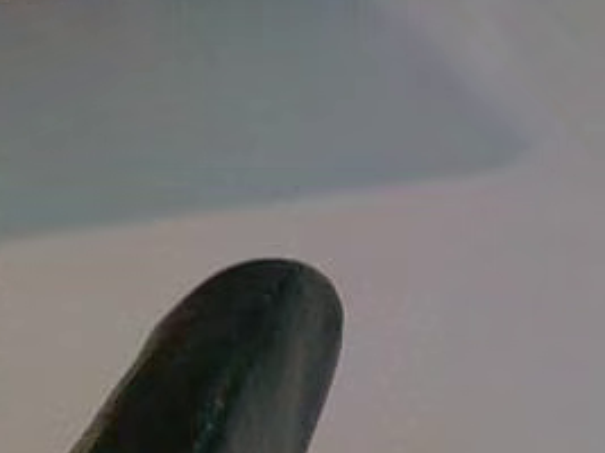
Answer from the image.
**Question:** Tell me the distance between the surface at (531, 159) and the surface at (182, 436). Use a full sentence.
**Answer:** The 3D distance between the surface at (531, 159) and the surface at (182, 436) comes to 32.7 cm.

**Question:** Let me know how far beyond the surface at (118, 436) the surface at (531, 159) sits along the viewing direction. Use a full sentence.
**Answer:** Taking the surface at (118, 436) as the reference, the surface at (531, 159) is farther away by 30.5 cm.

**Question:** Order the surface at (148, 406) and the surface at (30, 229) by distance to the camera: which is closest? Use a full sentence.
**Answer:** In this photo, of the surface at (148, 406) and the surface at (30, 229), the one closer to the camera is the surface at (148, 406).

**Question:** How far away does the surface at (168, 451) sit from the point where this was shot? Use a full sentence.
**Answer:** The camera sees the surface at (168, 451) at a depth of 6.9 cm.

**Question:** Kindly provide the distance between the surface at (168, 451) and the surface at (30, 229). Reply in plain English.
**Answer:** Straight-line distance, the surface at (168, 451) to the surface at (30, 229): 31.4 cm.

